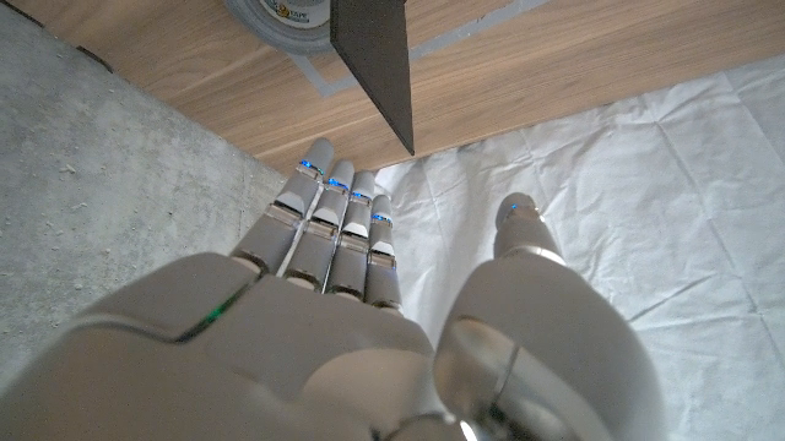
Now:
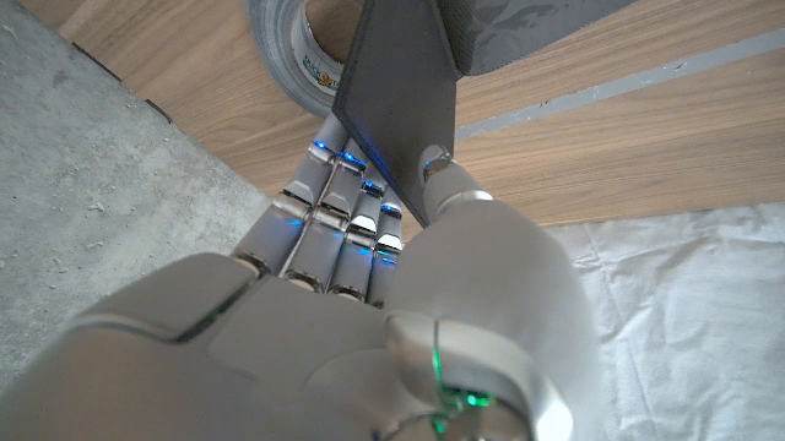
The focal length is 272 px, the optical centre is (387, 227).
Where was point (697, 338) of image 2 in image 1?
[596, 203]
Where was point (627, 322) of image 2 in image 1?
[551, 201]
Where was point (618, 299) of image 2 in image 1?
[545, 185]
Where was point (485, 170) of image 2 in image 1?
[435, 89]
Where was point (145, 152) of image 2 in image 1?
[95, 107]
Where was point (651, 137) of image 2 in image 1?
[566, 43]
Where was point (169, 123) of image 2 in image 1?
[110, 72]
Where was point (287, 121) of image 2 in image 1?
[243, 58]
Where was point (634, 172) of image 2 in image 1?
[555, 76]
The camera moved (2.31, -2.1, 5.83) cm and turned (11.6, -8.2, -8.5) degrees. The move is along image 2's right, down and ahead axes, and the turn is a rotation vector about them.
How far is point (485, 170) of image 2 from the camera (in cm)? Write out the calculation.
Same point in image 1: (435, 89)
Lens distortion: small, but non-square pixels can throw off triangulation
Estimated depth ≈ 38.8 cm
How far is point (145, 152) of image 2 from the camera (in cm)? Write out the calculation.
Same point in image 1: (95, 107)
Lens distortion: small, but non-square pixels can throw off triangulation
Estimated depth ≈ 35.2 cm
